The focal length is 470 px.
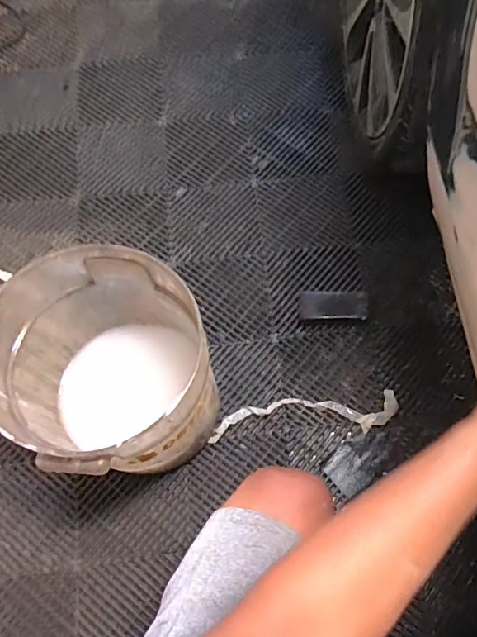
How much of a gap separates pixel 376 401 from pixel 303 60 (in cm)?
90.7

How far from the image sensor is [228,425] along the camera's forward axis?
2.978ft

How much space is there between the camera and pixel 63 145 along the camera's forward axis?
127.3 centimetres

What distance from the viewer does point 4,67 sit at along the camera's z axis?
1.41 metres

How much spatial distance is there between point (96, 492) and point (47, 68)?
42.01 inches

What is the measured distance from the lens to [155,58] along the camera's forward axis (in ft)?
4.58

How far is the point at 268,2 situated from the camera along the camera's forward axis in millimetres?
1431

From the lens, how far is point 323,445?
0.87 metres

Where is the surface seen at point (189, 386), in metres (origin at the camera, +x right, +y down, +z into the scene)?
(-0.062, 0.095, 0.633)

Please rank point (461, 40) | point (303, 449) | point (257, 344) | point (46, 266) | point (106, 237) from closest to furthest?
point (461, 40) → point (46, 266) → point (303, 449) → point (257, 344) → point (106, 237)

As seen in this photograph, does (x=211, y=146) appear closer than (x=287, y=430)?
No

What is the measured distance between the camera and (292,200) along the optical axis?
3.786 ft

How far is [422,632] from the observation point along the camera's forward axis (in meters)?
0.69

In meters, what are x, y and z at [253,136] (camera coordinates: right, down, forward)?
(0.050, -0.415, 1.253)

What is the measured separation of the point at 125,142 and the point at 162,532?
2.988ft

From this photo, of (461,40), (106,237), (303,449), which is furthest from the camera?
(106,237)

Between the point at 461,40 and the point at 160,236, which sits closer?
the point at 461,40

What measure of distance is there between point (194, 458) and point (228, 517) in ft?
1.19

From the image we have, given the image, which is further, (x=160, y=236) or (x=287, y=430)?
(x=160, y=236)

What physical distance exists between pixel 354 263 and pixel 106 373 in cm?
56.3

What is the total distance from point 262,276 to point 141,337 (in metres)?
0.29

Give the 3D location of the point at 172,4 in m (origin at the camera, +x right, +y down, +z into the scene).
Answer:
(-0.152, -0.790, 1.473)

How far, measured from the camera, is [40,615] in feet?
2.60
